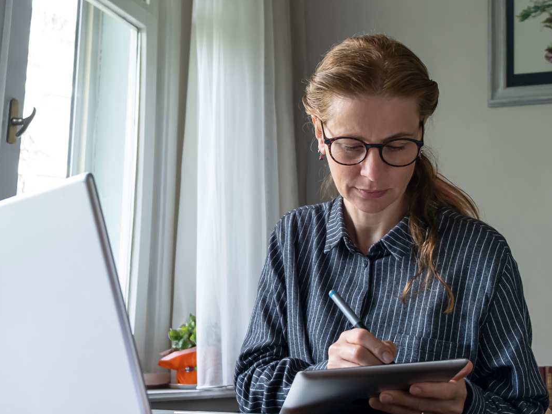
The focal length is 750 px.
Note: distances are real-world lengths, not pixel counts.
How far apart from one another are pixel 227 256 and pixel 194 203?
1.00ft

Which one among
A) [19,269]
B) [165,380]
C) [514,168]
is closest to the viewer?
[19,269]

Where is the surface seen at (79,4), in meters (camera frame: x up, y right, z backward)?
(0.59, -0.57, -2.16)

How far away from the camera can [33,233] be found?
1.79ft

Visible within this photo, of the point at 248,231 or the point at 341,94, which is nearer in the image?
the point at 341,94

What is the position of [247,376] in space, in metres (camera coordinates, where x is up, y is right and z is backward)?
(-0.28, -0.05, -1.23)

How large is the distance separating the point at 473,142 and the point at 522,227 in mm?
351

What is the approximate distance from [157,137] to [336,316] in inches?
52.0

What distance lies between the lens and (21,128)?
1.78 m

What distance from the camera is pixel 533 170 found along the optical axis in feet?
8.65

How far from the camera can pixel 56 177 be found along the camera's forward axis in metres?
2.02

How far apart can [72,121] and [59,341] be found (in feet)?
5.51

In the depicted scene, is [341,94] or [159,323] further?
[159,323]

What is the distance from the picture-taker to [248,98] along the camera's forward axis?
7.77 ft

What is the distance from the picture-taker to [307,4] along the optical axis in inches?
118

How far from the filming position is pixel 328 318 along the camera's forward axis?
127 centimetres

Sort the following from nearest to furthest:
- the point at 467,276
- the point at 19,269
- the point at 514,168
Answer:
the point at 19,269 → the point at 467,276 → the point at 514,168

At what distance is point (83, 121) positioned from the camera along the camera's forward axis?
2.18 m

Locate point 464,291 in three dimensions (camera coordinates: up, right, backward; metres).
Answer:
(-0.13, 0.30, -1.20)

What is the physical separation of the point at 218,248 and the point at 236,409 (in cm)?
47

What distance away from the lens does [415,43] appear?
2841mm

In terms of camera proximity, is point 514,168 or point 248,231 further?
point 514,168

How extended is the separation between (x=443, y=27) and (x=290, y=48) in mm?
595
